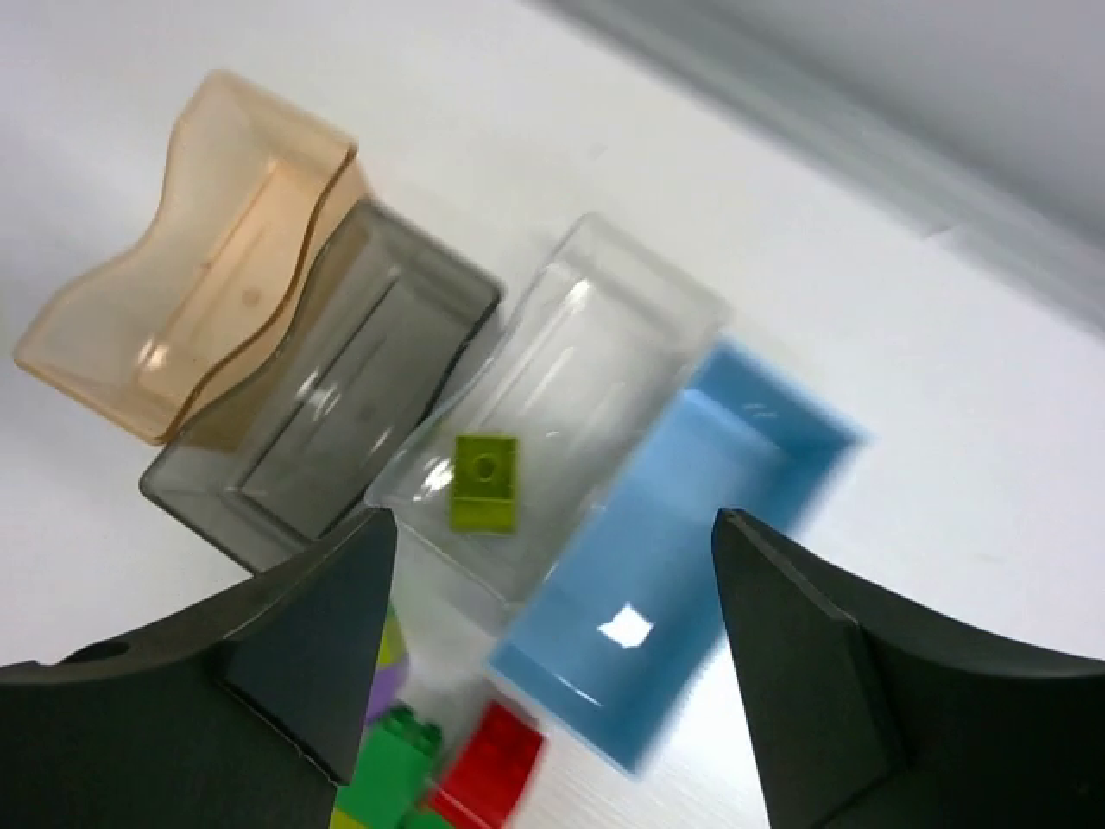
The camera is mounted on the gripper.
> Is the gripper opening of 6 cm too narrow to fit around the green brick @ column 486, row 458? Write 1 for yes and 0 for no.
0
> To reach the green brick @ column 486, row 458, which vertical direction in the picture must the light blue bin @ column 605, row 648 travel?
up
